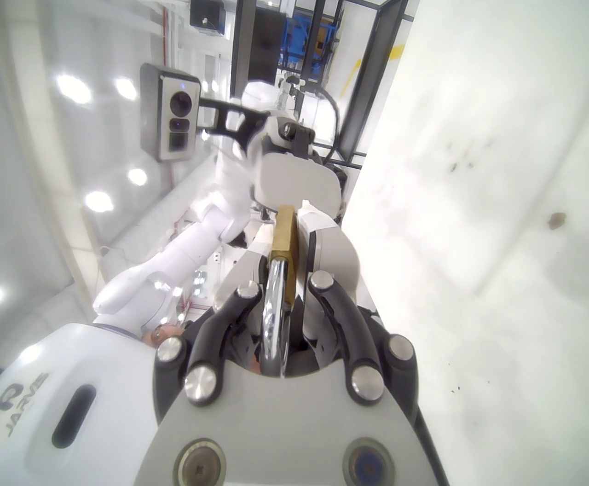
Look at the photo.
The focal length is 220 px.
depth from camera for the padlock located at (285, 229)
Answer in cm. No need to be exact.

10

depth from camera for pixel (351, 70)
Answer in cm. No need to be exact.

312

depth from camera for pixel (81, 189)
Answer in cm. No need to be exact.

317

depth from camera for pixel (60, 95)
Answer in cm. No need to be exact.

258

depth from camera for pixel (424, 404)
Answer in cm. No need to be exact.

24

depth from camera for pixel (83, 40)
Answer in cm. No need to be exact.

263

